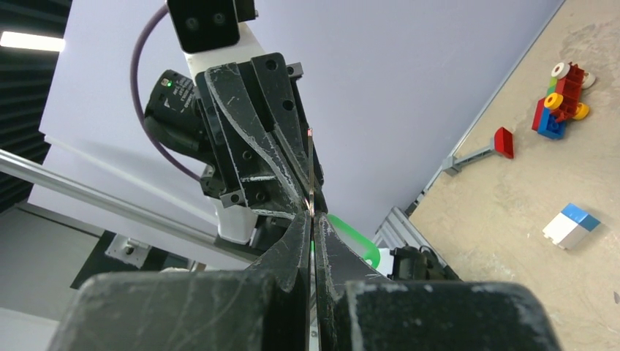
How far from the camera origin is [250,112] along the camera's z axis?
0.661 feet

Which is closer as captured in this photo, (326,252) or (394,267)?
(326,252)

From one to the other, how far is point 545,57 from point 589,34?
0.258ft

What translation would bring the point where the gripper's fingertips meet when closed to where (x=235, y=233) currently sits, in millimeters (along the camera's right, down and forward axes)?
(-134, 64, 386)

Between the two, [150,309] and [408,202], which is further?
[408,202]

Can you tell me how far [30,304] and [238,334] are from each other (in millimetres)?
3845

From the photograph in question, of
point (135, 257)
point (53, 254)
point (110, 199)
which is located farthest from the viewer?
point (53, 254)

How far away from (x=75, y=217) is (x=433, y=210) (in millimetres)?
989

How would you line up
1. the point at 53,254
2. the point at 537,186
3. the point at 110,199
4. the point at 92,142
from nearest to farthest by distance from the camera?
the point at 537,186 < the point at 110,199 < the point at 92,142 < the point at 53,254

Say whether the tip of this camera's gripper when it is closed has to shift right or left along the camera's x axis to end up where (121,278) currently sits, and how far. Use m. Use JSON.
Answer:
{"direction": "left", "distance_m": 0.019}

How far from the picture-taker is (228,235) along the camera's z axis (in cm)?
54.0

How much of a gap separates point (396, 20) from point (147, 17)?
0.547 meters

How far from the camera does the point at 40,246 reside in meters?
3.198

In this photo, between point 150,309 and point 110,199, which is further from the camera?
point 110,199

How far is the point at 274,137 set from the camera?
19.3cm

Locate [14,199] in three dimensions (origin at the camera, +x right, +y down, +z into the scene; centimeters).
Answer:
(-325.7, 20.8, 339.3)

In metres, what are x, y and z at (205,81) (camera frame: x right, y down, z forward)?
(-0.075, -0.067, 0.215)

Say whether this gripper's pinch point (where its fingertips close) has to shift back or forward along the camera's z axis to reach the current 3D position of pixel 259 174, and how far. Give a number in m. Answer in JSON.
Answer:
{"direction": "forward", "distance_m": 0.070}

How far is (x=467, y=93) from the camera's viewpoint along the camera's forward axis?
791 millimetres

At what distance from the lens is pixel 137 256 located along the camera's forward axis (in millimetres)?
1079

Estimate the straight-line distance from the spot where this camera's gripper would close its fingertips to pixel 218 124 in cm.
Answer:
11.8

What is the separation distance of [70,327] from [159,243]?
1.048m

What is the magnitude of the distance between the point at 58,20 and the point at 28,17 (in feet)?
0.842

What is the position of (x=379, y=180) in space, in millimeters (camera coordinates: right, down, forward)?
(174, 3, 866)

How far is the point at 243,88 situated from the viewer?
0.208m

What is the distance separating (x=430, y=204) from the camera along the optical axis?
2.600 ft

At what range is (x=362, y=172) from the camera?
2.798ft
